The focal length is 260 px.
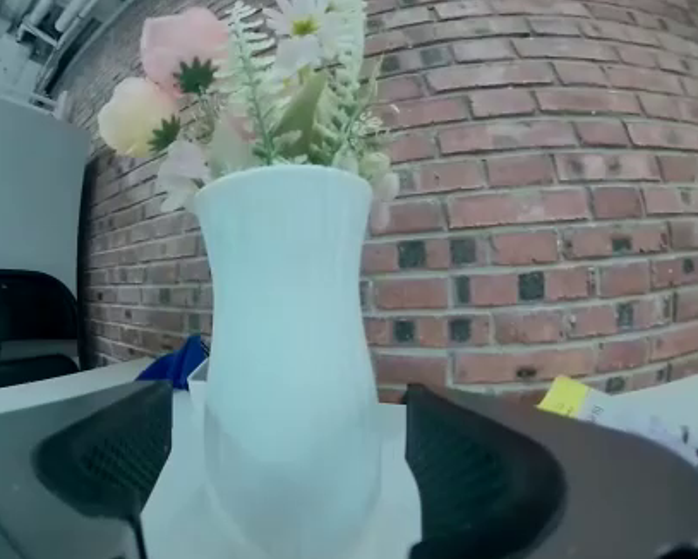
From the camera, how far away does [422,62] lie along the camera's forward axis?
1.270 feet

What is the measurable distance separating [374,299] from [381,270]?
47mm

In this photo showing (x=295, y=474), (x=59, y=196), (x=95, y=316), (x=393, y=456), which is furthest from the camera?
(x=95, y=316)

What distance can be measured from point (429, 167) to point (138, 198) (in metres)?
0.735

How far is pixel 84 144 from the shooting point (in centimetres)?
52.1

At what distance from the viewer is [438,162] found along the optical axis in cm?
39.3

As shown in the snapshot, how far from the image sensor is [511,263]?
0.374m

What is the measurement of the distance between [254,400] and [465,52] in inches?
23.01

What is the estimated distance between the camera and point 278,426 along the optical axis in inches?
2.96

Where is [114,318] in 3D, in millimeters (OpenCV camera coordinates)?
(-701, 132, 581)

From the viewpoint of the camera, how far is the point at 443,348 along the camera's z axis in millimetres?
398

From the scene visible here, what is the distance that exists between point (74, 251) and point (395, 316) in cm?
94.1

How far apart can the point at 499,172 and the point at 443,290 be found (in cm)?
20.1

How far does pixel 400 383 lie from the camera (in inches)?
16.16

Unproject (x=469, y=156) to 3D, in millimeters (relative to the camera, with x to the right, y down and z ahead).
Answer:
(195, -186, 382)

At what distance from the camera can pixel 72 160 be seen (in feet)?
1.600

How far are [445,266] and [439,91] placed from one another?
0.294m

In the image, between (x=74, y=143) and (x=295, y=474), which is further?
(x=74, y=143)

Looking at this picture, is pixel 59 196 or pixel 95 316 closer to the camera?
pixel 59 196

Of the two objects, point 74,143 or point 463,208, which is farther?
point 74,143

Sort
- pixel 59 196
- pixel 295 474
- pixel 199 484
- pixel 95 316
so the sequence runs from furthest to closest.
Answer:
pixel 95 316
pixel 59 196
pixel 199 484
pixel 295 474

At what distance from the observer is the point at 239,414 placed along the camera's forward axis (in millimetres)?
76

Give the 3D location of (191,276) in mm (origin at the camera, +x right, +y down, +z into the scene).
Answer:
(-347, -3, 504)
